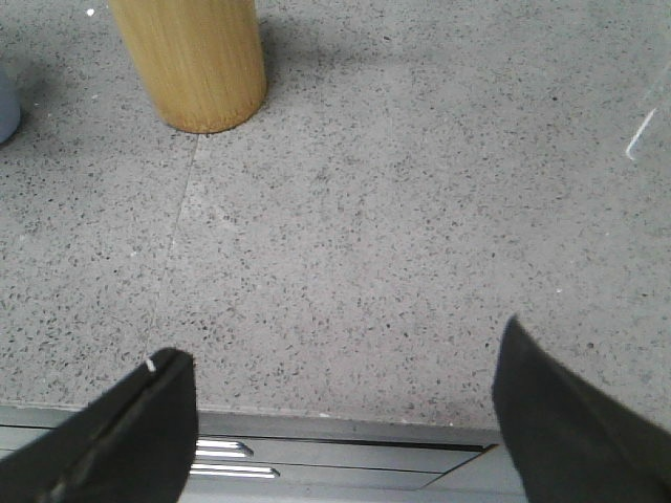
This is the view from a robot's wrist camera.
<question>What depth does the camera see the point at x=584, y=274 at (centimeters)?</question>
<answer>Its depth is about 28.6 centimeters.</answer>
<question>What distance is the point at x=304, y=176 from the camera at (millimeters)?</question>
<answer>I'd estimate 324 millimeters.</answer>
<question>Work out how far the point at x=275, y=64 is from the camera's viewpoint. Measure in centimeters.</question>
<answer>Roughly 37.3 centimeters from the viewpoint.</answer>
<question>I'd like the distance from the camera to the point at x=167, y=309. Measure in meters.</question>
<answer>About 0.283 meters.</answer>
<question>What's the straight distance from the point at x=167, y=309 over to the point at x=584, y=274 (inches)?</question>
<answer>I'd say 9.0 inches.</answer>
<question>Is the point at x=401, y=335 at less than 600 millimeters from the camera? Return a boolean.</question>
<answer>true</answer>
